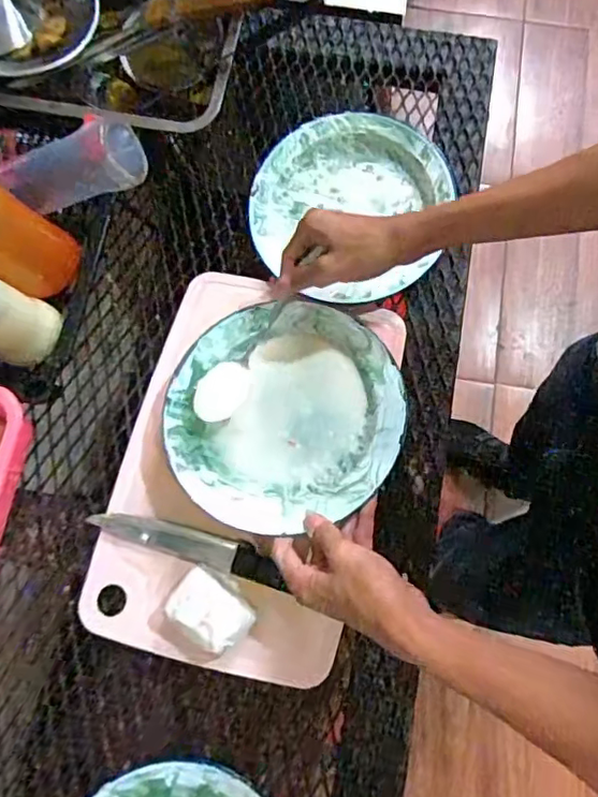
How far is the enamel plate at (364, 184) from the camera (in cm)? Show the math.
Edges: (248, 197), (456, 197)
Real span ≈ 22.1 cm
Apparent span = 456 − 248 = 208 px
Focal length ≈ 600 px
Distance = focal length × real span / apparent span = 600 × 22.1 / 208 = 63.8 cm
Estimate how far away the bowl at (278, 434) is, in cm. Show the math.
Edges: (161, 418), (406, 418)
Real span ≈ 22.4 cm
Apparent span = 406 − 161 = 245 px
Distance = focal length × real span / apparent span = 600 × 22.4 / 245 = 54.9 cm
